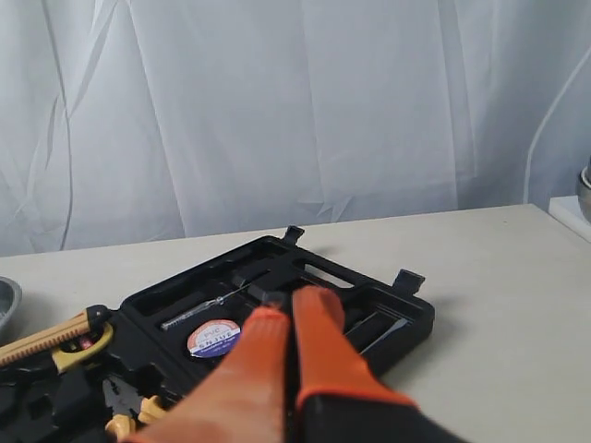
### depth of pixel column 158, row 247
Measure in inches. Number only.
28.5

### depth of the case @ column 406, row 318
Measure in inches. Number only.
17.9

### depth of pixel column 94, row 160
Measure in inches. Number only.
29.8

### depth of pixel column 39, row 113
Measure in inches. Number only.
28.7

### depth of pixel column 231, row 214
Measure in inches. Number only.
31.3

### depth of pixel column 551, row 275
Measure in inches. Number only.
20.7

